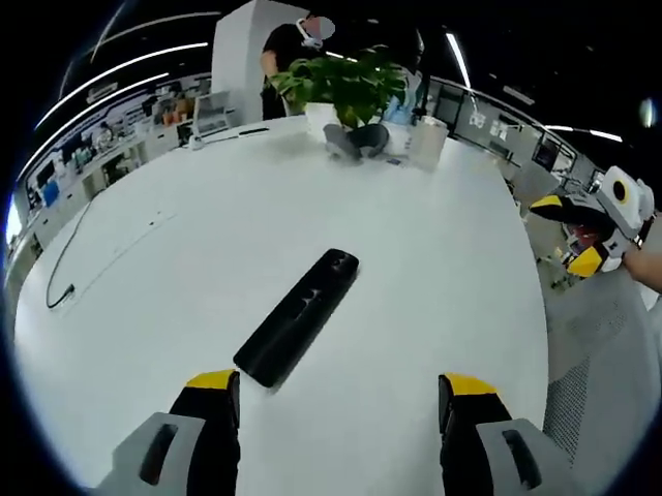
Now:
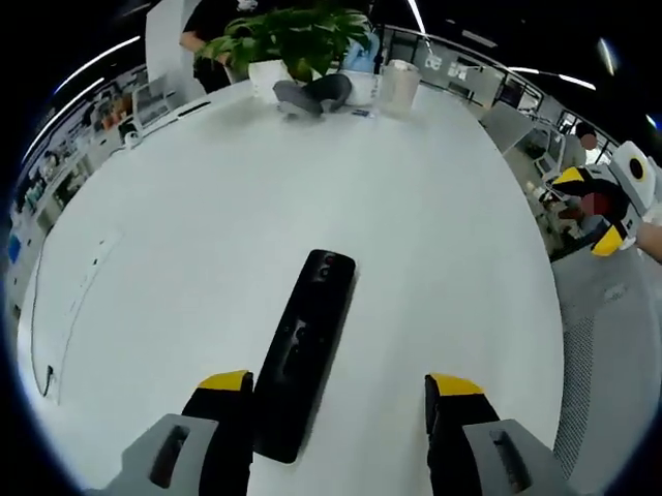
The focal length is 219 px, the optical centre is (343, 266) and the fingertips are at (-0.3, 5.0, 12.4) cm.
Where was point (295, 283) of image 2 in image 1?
[310, 268]
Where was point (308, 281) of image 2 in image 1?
[324, 267]
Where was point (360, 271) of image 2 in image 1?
[361, 269]
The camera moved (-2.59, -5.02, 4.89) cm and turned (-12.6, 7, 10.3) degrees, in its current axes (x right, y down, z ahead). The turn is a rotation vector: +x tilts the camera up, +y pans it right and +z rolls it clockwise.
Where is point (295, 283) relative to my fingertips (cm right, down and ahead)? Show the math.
In image 1: (310, 268)
Lens distortion: small
Without the rotation = (310, 268) rotated by (12.6, -7, -10.3) degrees = (278, 227)
Shift in y = 227 - 283 = -56 px
Pixels from centre = 227 - 266 = -39 px
Depth = (focal length * move down - pixels from centre * move ahead) / shift = (219 * (-5.02) - (-39) * 4.89) / (-56) = (-1099.38 - (-190.71)) / (-56) = -908.67 / (-56) = 16.2 cm
Right of the camera ~ -3.7 cm
Down from the camera ~ 1.3 cm
From the fingertips = (right, down, depth) - fingertips = (-3.7, 1.3, 16.2) - (-0.3, 5.0, 12.4) = (-3.4, -3.7, 3.8) cm
Between the fingers? no
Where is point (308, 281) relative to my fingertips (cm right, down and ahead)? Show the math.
In image 1: (324, 267)
Lens distortion: small
Without the rotation = (324, 267) rotated by (12.6, -7, -10.3) degrees = (292, 224)
Shift in y = 224 - 281 = -57 px
Pixels from centre = 224 - 266 = -42 px
Depth = (focal length * move down - pixels from centre * move ahead) / shift = (219 * (-5.02) - (-42) * 4.89) / (-57) = (-1099.38 - (-205.38)) / (-57) = -894 / (-57) = 15.7 cm
Right of the camera = (x - centre x) * depth / focal length = (308 - 343) * 15.7 / 219 = -2.5 cm
Down from the camera = (y - centre y) * depth / focal length = (281 - 266) * 15.7 / 219 = 1.1 cm
From the fingertips = (right, down, depth) - fingertips = (-2.5, 1.1, 15.7) - (-0.3, 5.0, 12.4) = (-2.2, -3.9, 3.3) cm
Between the fingers? no
